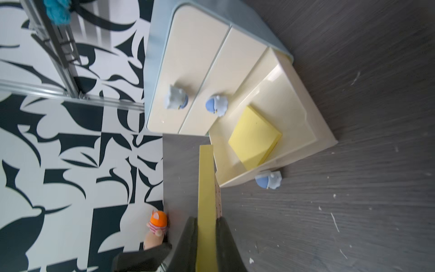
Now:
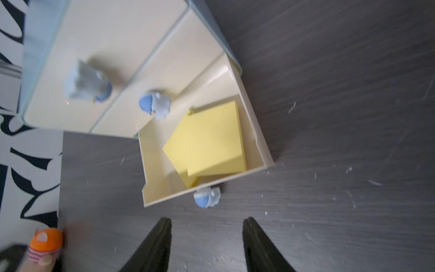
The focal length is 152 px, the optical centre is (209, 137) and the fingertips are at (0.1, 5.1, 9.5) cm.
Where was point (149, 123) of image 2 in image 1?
[216, 122]
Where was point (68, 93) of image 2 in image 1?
[166, 106]
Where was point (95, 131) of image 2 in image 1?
[181, 131]
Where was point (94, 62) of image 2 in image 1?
[177, 84]
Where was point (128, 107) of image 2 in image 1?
[199, 110]
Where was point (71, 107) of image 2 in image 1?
[168, 114]
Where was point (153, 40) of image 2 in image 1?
[209, 58]
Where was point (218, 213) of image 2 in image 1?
[282, 197]
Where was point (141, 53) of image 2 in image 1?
[203, 69]
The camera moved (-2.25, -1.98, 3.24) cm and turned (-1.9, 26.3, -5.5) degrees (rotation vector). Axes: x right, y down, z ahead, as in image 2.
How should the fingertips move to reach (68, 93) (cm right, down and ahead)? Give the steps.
In image 1: (166, 106)
Lens distortion: small
Corrected for the turn = (166, 106) rotated by (1.9, -26.3, 5.5) degrees = (76, 82)
Disparity in y = 82 − 93 = -11 px
Pixels from centre = 82 − 137 = -55 px
Depth = (focal length × move down − pixels from centre × move ahead) ÷ disparity = (152 × (-1.98) − (-55) × 3.24) ÷ (-11) = (-300.96 − (-178.2)) ÷ (-11) = -122.76 ÷ (-11) = 11.2 cm
Right of the camera ≈ -10.4 cm
Down from the camera ≈ -3.0 cm
From the fingertips = (right, down, depth) − fingertips = (-10.4, -3.0, 11.2) − (0.1, 5.1, 9.5) = (-10.5, -8.1, 1.7) cm
Between the fingers? no
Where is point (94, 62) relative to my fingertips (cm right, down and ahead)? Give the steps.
In image 1: (177, 84)
Lens distortion: small
Corrected for the turn = (177, 84) rotated by (1.9, -26.3, 5.5) degrees = (96, 57)
Disparity in y = 57 − 62 = -5 px, too small to triangulate
Estimated depth ≈ 11.4 cm
Right of the camera ≈ -8.6 cm
Down from the camera ≈ -5.2 cm
From the fingertips = (right, down, depth) − fingertips = (-8.6, -5.2, 11.4) − (0.1, 5.1, 9.5) = (-8.7, -10.3, 1.9) cm
Between the fingers? no
